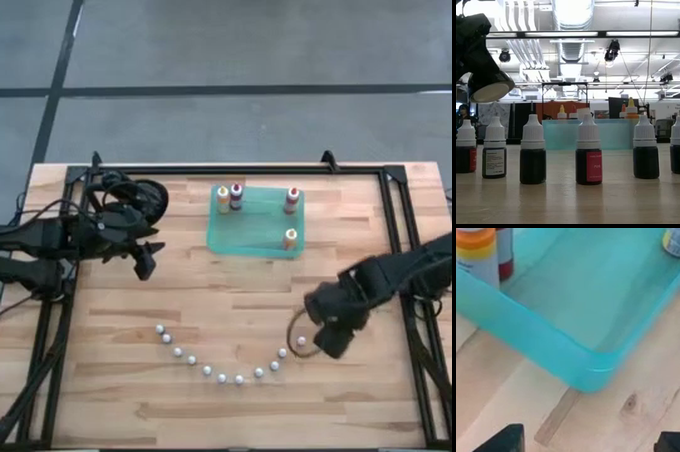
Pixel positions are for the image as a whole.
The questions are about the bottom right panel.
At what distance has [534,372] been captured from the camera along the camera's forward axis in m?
0.312

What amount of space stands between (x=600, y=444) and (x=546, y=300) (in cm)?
14.4

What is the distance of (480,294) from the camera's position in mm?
288

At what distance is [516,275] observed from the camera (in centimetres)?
37.4

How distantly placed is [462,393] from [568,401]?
81 mm

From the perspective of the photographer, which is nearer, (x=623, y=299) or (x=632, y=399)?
(x=632, y=399)

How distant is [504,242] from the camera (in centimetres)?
33.3

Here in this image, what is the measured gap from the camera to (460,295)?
12.20 inches

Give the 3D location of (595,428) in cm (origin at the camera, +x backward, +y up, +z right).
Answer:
(-28.7, -6.7, 2.0)

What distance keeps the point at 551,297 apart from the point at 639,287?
87 millimetres

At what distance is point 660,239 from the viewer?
0.425m

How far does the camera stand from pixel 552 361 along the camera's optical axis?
296 millimetres

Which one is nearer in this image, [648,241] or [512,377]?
[512,377]

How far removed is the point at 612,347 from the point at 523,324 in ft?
0.295

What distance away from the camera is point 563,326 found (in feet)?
1.123

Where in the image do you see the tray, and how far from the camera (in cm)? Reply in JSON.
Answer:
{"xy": [568, 347], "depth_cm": 26.3}

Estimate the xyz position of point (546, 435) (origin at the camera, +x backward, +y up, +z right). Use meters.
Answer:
(-0.280, -0.070, -0.016)

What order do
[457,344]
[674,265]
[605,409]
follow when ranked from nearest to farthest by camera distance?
1. [605,409]
2. [457,344]
3. [674,265]
